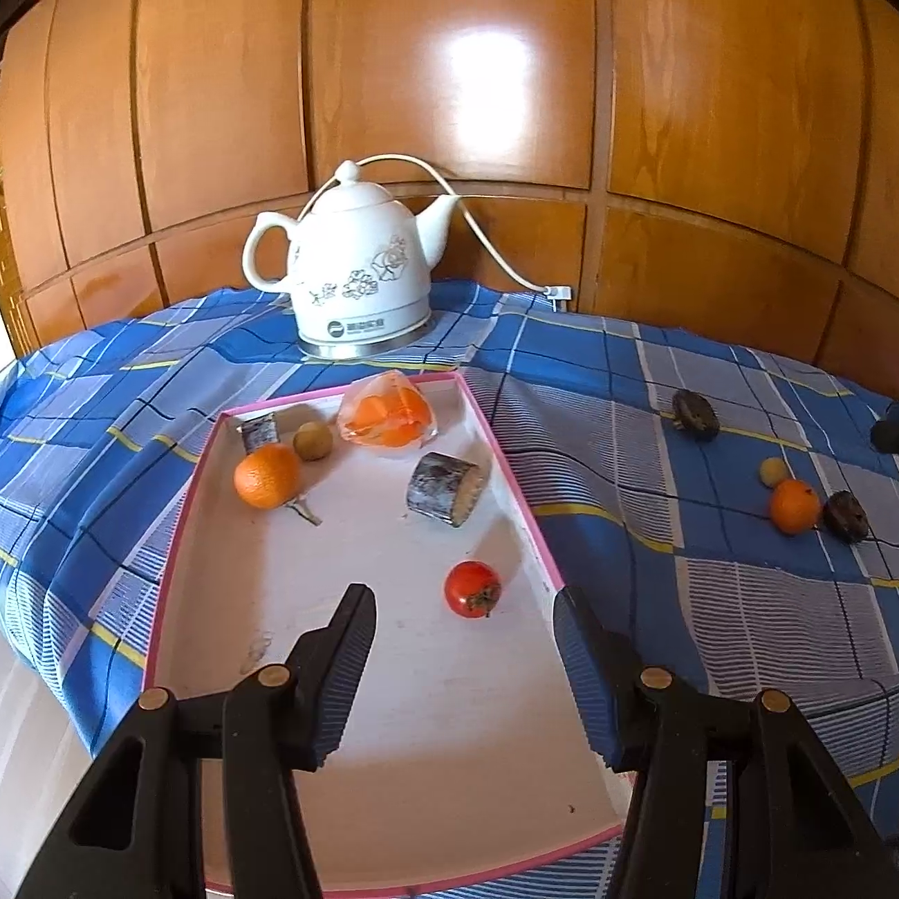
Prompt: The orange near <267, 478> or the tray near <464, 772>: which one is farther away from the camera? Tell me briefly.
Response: That's the orange.

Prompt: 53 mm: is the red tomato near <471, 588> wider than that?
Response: No

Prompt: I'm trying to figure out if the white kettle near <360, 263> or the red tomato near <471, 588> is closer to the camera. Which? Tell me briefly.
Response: The red tomato is in front.

